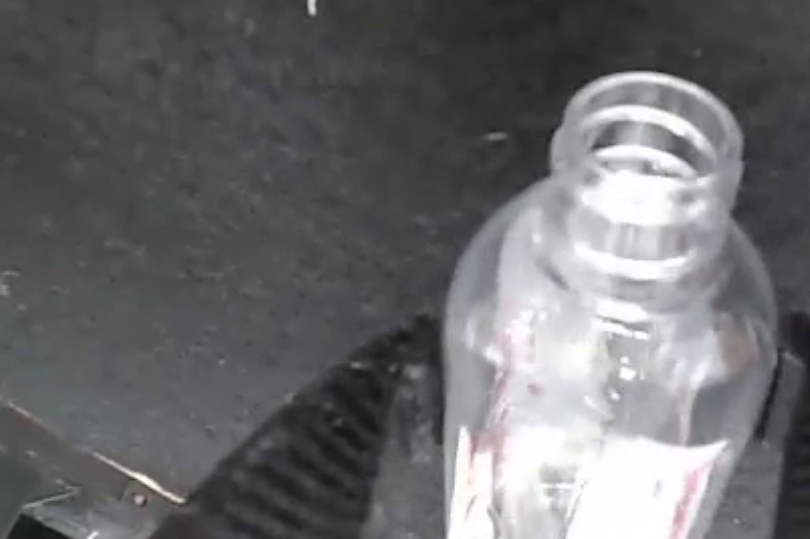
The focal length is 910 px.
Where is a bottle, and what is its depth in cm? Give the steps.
Position in the image: (613, 315)
Endpoints: (447, 384), (768, 384)
Size in the image = 768 - 447 = 321 px
Real size: about 4.1 cm
Depth = focal length * real size / size in the image = 910 * 4.1 / 321 = 11.6 cm
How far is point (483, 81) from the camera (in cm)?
11.5
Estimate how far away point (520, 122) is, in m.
0.119
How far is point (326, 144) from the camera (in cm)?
12.6
